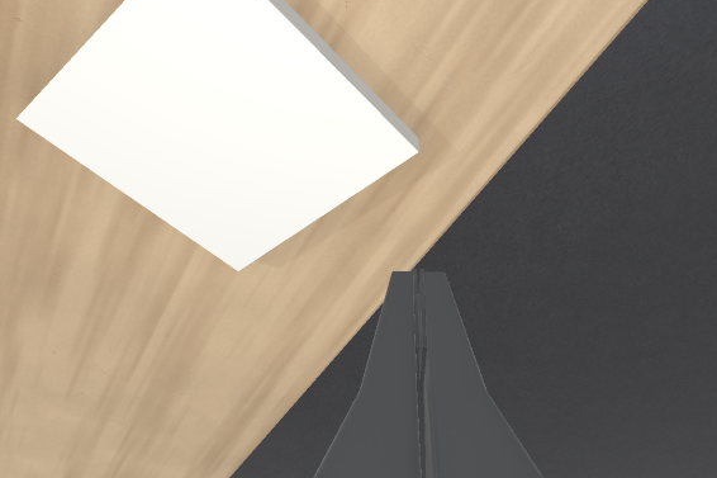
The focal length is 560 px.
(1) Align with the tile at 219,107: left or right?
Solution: left
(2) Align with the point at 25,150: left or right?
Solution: left
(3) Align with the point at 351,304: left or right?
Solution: left
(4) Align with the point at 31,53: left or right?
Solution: left
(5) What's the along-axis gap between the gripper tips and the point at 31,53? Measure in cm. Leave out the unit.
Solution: 7
